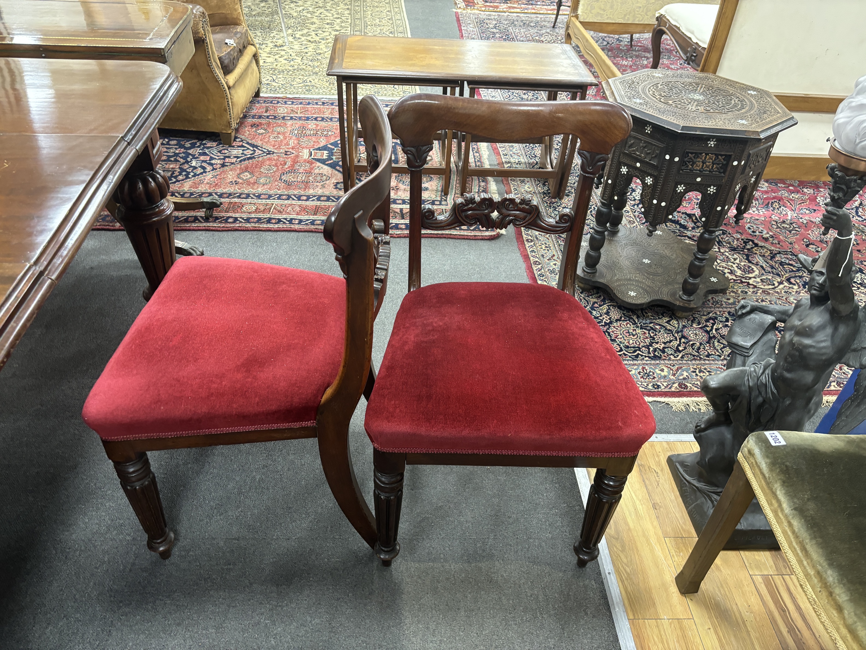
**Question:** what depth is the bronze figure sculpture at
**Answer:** 1.34 meters

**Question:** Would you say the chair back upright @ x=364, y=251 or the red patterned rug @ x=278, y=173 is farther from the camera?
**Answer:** The red patterned rug

